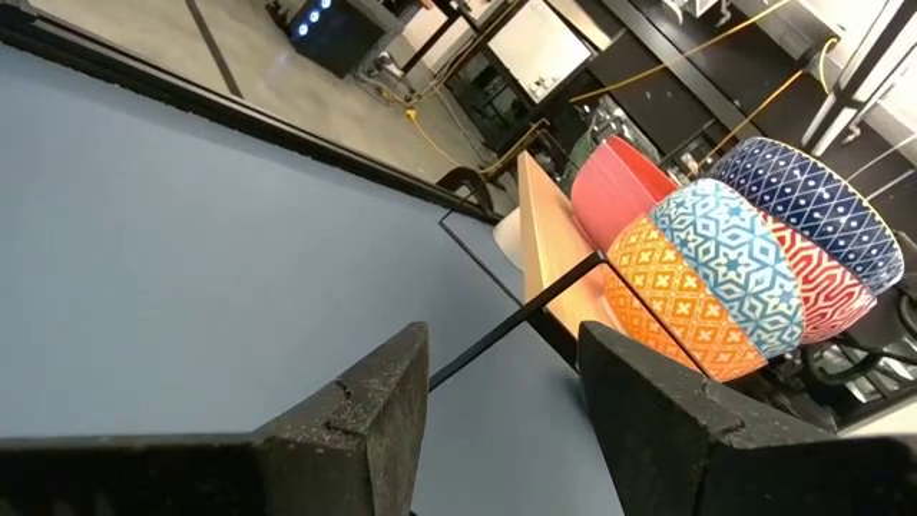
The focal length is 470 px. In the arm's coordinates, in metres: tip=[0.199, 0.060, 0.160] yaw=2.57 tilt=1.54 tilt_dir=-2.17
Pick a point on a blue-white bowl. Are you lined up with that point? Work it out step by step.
Blue-white bowl: at (848, 215)
Going straight down, the gripper lands: below the picture
Error right in the picture ≈ 0.128 m
Error up in the picture ≈ 0.129 m
Picture right, in the arm's axes = (cos(yaw), sin(yaw)) = (cos(2.57), sin(2.57)) = (-0.841, 0.541)
Picture up, in the arm's axes = (-sin(yaw), cos(yaw)) = (-0.541, -0.841)
Move = error right * picture right + error up * picture up = 0.128 * (-0.841, 0.541) + 0.129 * (-0.541, -0.841) = (-0.177, -0.039) m
Goal = tip + move = (0.199, 0.060) + (-0.177, -0.039) = (0.022, 0.021) m
Length of the move = sqrt((-0.177)^2 + (-0.039)^2) = 0.181 m
Lined up (within 0.02 m)? 0.181 >= 0.02, so no
